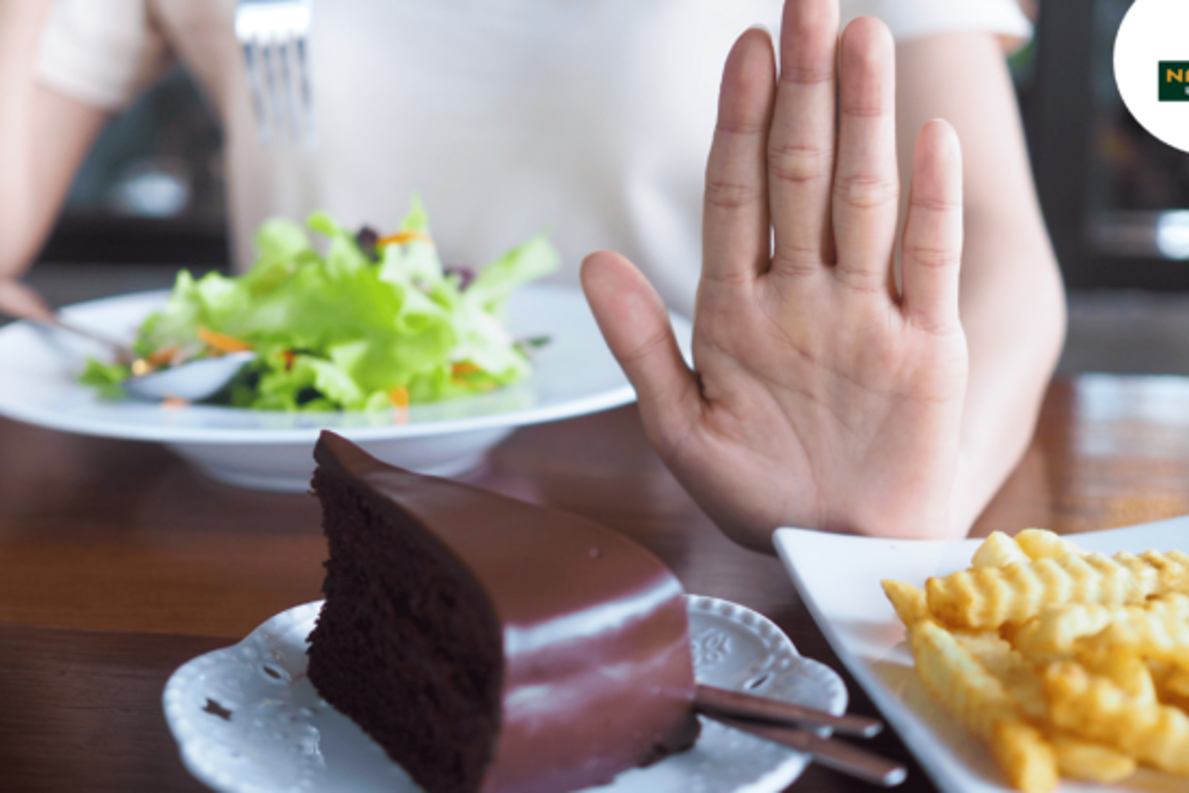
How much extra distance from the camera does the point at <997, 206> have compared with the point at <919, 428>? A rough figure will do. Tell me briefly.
Looks like 21 cm.

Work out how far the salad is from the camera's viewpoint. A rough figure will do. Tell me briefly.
Roughly 61 cm.

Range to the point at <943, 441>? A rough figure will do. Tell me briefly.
It's about 46 cm away.

